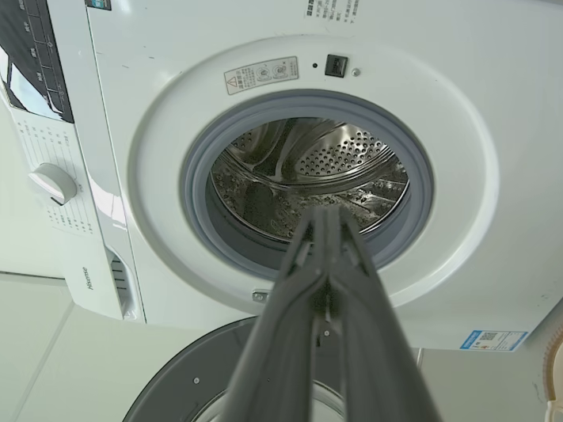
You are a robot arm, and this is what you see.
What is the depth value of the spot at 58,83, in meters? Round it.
0.44 m.

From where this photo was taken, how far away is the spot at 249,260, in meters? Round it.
0.63 m.

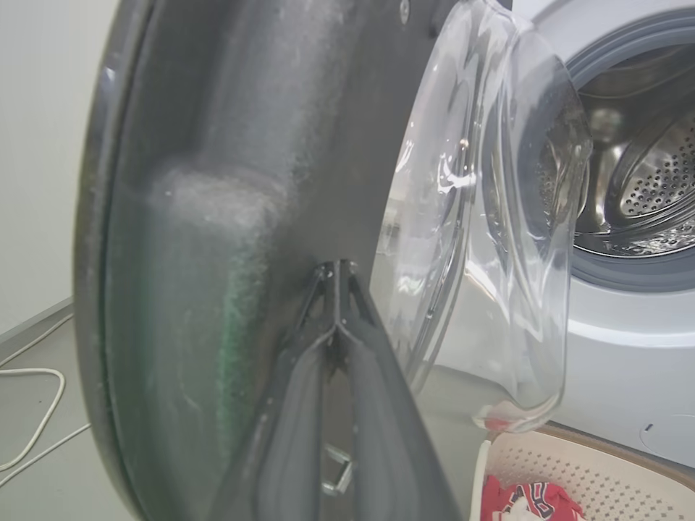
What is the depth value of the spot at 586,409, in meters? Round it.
0.60 m.

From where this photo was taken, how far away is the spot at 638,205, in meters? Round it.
0.73 m.

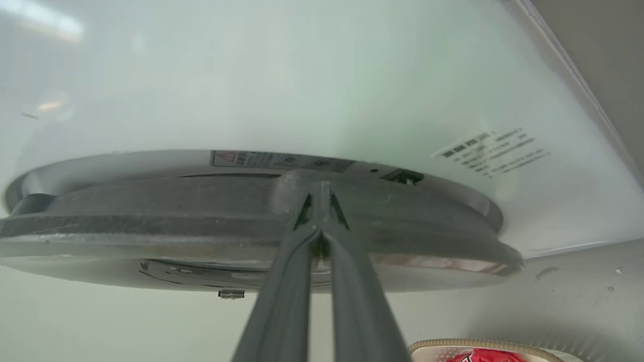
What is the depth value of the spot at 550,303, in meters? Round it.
0.48 m.

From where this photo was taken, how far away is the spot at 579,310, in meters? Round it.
0.45 m.

